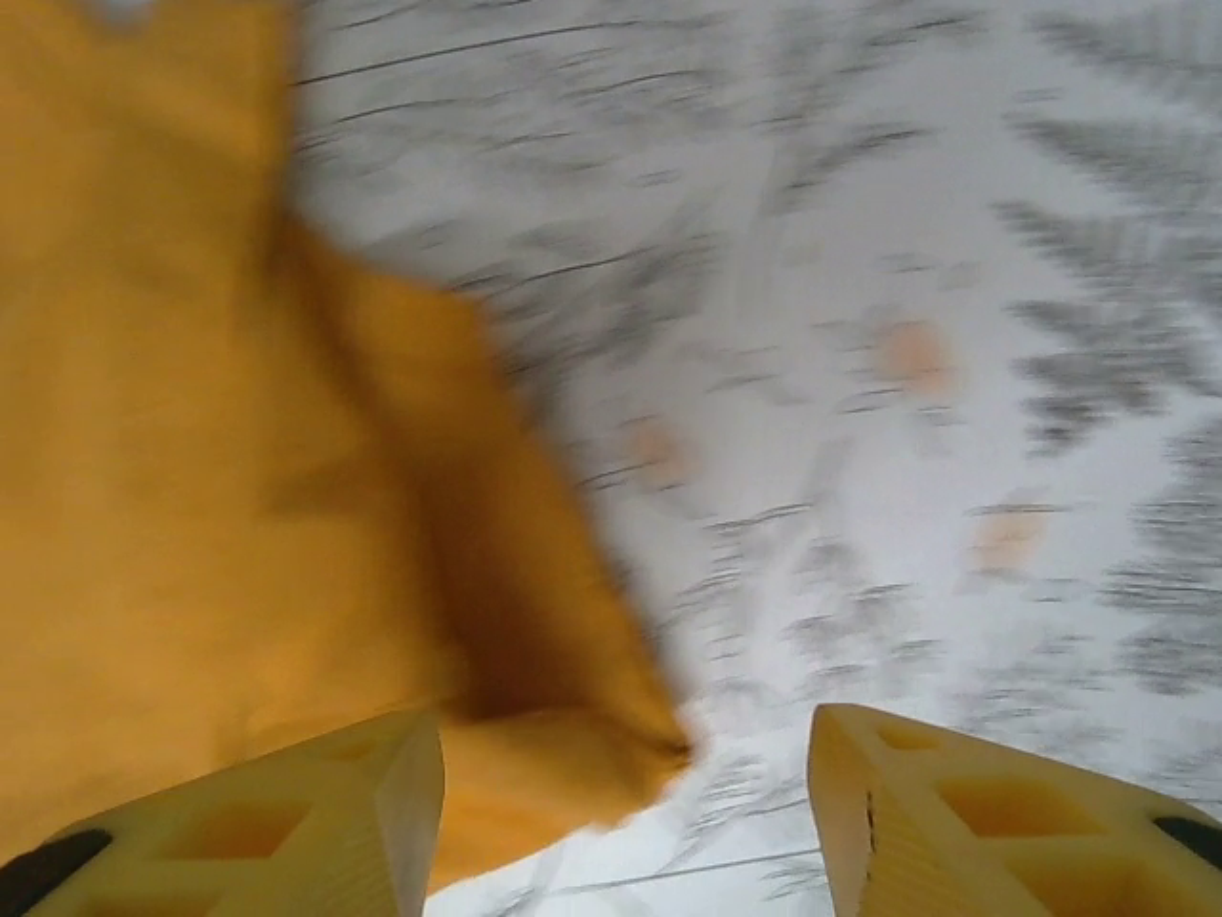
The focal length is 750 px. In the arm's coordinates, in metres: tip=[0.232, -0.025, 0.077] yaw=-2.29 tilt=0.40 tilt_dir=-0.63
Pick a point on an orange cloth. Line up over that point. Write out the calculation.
Orange cloth: pixel (291, 520)
Spot straight below the gripper: (633, 612)
Error right in the image ≈ -0.065 m
Error up in the image ≈ 0.023 m
Image right, in the arm's axes = (cos(yaw), sin(yaw)) = (cos(-2.29), sin(-2.29)) = (-0.659, -0.752)
Image up, in the arm's axes = (-sin(yaw), cos(yaw)) = (0.752, -0.659)
Move = error right × image right + error up × image up = -0.065 × (-0.659, -0.752) + 0.023 × (0.752, -0.659) = (0.060, 0.034) m
Target = tip + move = (0.232, -0.025) + (0.060, 0.034) = (0.292, 0.009) m
Length of the move = √(0.060² + 0.034²) = 0.069 m
Lined up before the move (within 0.02 m)? 0.069 ≥ 0.02, so no
